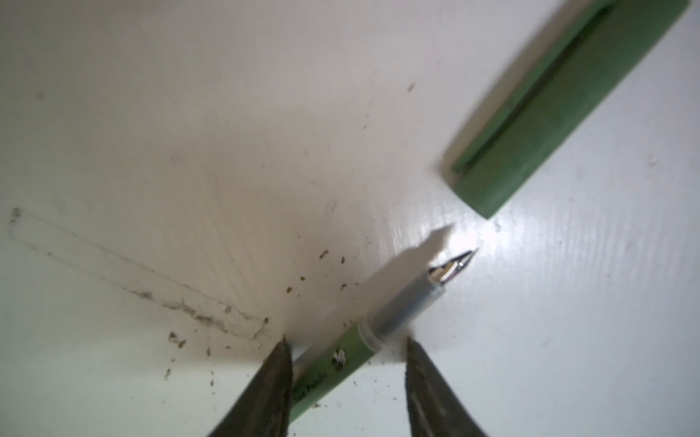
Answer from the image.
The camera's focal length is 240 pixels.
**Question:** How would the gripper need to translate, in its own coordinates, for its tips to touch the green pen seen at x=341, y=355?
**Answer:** Left 2 millimeters; up 9 millimeters; back 5 millimeters.

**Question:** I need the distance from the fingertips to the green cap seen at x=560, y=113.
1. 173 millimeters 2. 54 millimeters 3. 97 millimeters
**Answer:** 3

